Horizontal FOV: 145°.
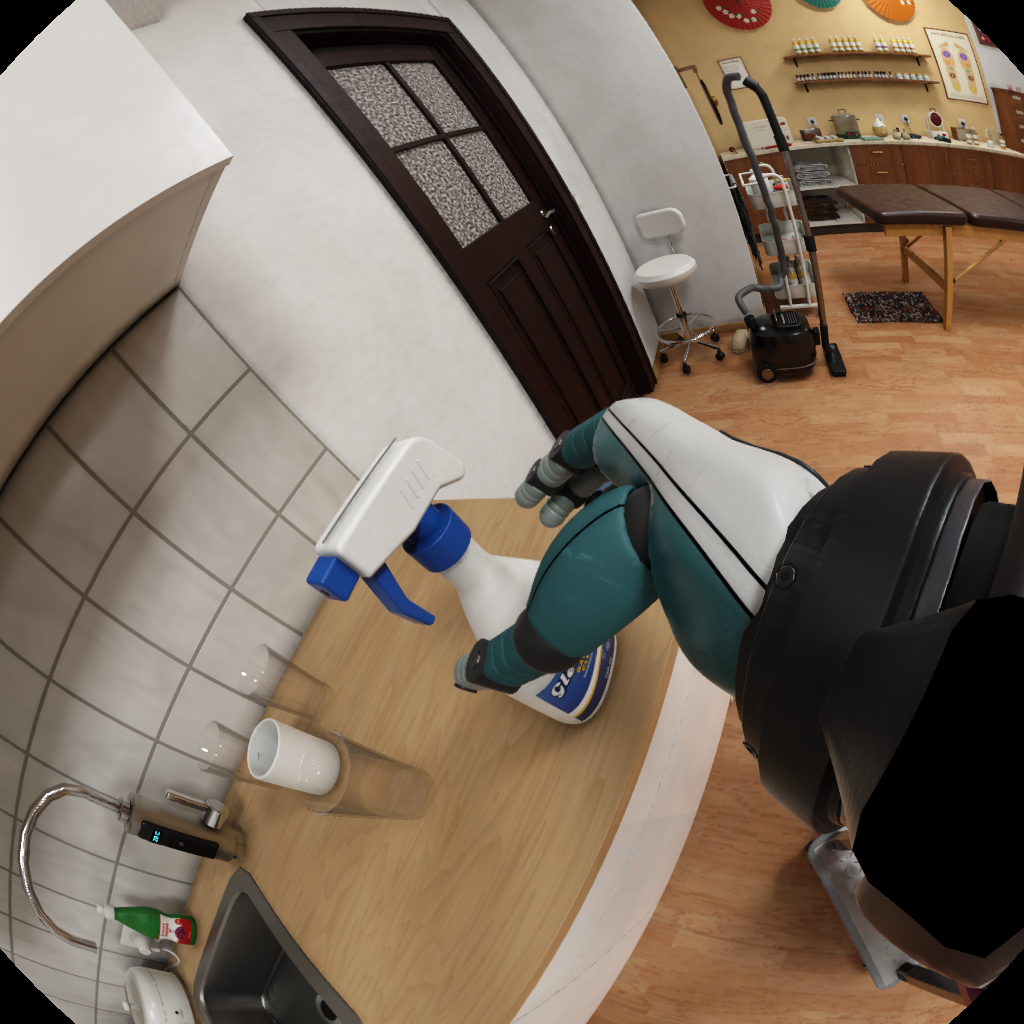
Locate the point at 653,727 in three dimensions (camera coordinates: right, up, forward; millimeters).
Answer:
(121, -185, 300)

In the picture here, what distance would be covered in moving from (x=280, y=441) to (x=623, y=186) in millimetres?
2091

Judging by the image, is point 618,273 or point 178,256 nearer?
point 178,256

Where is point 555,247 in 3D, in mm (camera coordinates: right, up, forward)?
(184, 1119, 1458)

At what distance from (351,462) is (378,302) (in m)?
0.349

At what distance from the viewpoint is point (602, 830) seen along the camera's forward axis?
0.799 ft

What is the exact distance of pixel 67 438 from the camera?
12.23 inches

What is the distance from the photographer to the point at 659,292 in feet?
6.662

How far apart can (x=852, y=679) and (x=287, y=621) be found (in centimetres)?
73.4

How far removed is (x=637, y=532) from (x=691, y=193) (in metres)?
2.292

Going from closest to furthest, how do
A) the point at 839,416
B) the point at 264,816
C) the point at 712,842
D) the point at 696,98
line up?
the point at 264,816, the point at 712,842, the point at 839,416, the point at 696,98

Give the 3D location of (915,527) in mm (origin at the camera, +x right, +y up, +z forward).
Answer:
(45, -2, 29)

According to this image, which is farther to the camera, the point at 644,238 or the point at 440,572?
the point at 644,238

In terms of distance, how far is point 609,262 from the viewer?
1.685 m

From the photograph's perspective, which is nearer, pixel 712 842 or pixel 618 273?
pixel 712 842

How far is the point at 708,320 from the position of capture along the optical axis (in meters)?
2.034

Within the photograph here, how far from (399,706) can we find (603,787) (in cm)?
25.9

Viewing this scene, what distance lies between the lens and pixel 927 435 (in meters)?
0.985

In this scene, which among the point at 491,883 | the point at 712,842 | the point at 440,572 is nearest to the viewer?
the point at 440,572

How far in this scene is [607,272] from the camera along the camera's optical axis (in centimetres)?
162.6

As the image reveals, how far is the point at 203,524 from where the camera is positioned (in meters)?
0.495

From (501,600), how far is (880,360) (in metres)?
2.239

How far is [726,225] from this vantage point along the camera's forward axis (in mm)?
1518
